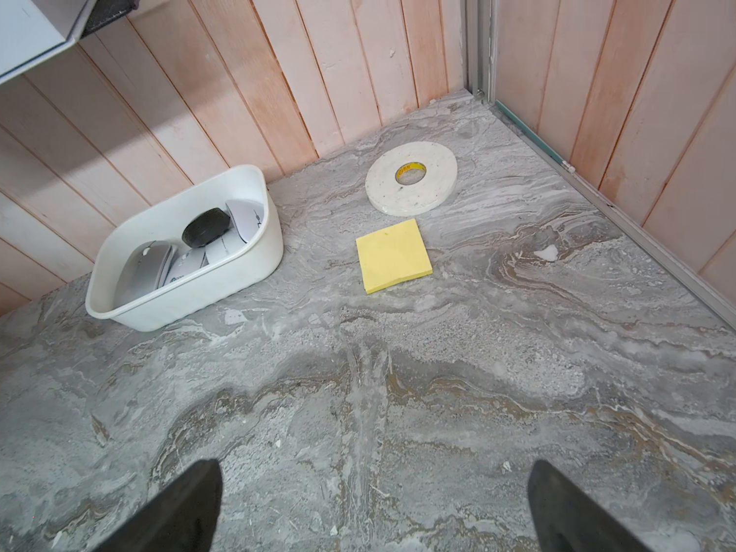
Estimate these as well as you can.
How should I move, left or right, to get my gripper in line with the storage box at (218,280)?
Options: left | right
Answer:
left
Would moving the gripper 20 centimetres in its pointing direction leave it still before the storage box at (218,280)?
Options: No | Yes
Answer:
Yes
